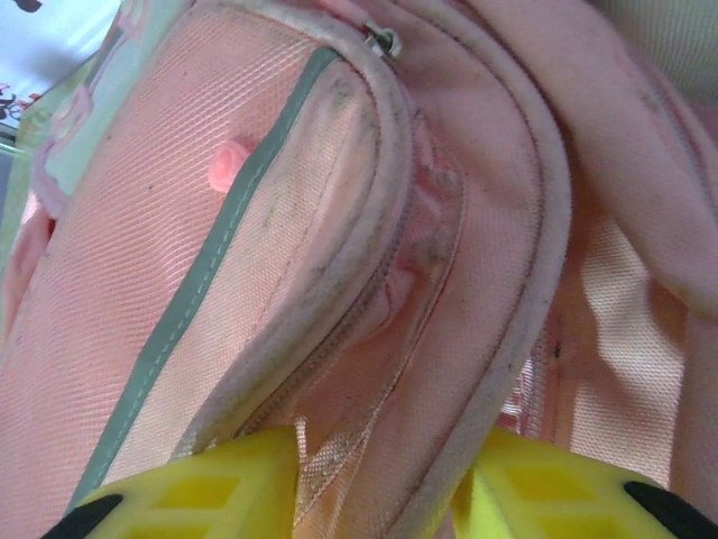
distance from fingertips to the student bag at (370, 337) - 2.2 cm.
